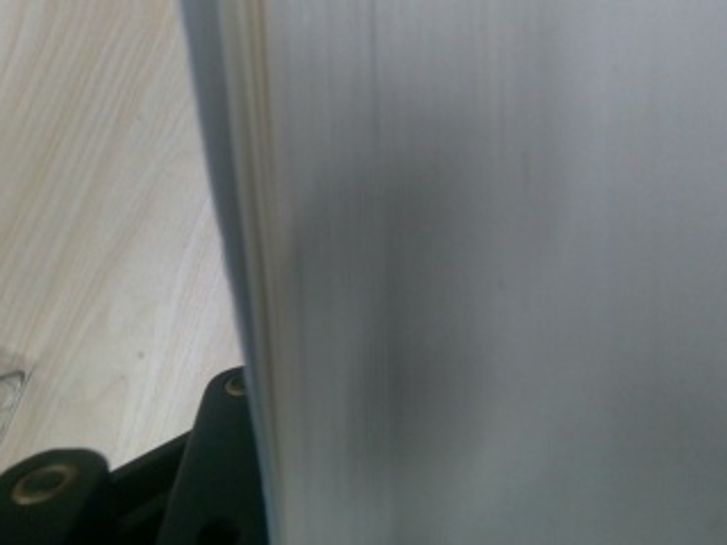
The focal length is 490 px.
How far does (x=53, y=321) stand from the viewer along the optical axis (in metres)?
0.26

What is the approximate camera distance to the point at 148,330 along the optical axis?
26.6cm

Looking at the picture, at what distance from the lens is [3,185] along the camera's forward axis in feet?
0.86

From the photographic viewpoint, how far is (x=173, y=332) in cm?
26.7

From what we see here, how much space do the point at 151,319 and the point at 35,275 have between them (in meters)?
0.07

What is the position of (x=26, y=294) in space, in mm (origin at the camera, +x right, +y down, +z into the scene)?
(-179, 11, 262)

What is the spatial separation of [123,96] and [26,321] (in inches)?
5.16

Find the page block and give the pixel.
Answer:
[514,273]

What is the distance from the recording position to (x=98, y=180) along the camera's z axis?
266 millimetres

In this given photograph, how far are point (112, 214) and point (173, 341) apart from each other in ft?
0.25

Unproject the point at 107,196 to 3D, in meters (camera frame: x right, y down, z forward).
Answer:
(-0.138, -0.041, 0.266)

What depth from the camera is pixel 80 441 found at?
0.862 feet

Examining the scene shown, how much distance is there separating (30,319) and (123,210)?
0.247ft

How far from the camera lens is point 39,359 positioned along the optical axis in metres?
0.26

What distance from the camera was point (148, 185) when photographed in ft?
0.88
